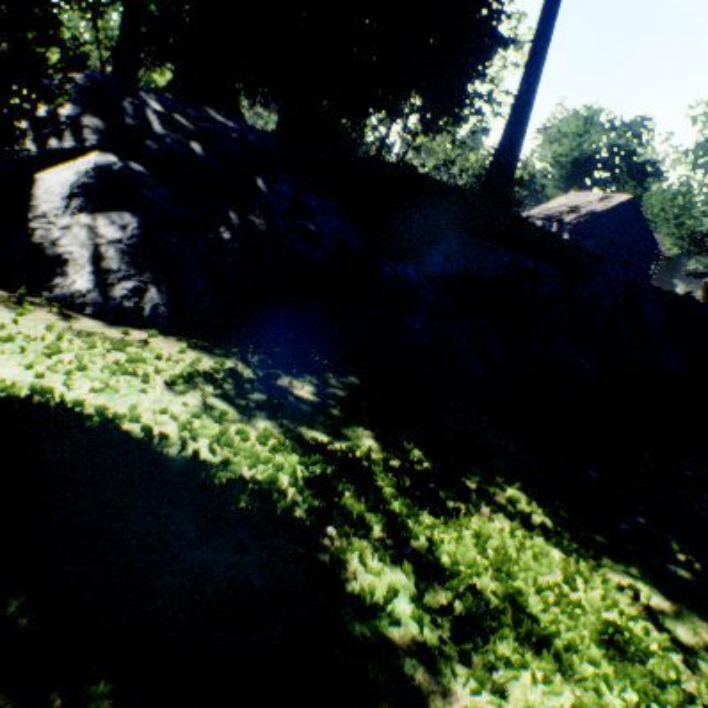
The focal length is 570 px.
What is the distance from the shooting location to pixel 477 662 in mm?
3327

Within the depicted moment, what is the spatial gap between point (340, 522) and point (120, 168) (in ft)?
19.0

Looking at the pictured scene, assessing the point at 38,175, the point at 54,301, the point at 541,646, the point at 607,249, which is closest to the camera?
the point at 541,646

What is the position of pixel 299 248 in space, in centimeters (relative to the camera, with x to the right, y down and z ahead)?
(-79, -158, 825)

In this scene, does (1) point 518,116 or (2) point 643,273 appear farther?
(2) point 643,273

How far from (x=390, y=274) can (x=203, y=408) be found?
13.9ft

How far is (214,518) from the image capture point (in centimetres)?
379

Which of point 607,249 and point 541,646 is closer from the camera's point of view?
point 541,646

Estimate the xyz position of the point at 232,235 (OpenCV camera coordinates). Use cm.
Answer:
(-178, -176, 825)

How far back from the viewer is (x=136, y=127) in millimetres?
8543

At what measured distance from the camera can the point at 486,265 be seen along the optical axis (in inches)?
375

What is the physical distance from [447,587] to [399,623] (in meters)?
0.56

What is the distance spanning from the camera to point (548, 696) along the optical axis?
3.24 meters

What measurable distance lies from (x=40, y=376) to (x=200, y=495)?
204cm

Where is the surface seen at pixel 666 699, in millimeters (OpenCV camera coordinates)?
(1735, 1893, 3360)

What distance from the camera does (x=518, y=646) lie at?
3.45 meters

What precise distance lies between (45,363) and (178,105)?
253 inches

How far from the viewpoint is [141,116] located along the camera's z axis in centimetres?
876

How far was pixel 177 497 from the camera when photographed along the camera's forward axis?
3.97 metres

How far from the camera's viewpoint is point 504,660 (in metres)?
3.34

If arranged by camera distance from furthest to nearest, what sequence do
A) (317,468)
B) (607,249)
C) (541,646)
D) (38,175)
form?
(607,249)
(38,175)
(317,468)
(541,646)

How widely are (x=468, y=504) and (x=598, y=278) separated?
978 cm

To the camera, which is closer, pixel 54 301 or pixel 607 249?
pixel 54 301
